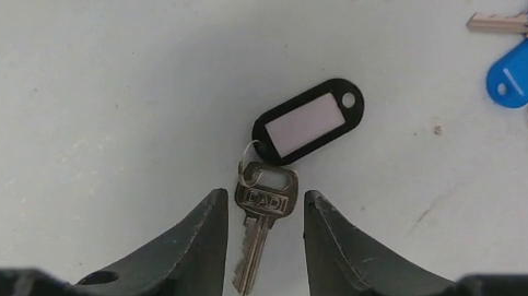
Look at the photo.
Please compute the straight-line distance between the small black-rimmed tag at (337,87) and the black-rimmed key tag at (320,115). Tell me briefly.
1.2 cm or so.

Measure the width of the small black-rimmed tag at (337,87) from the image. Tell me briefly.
2.2 cm or so.

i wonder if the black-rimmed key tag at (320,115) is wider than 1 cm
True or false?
true

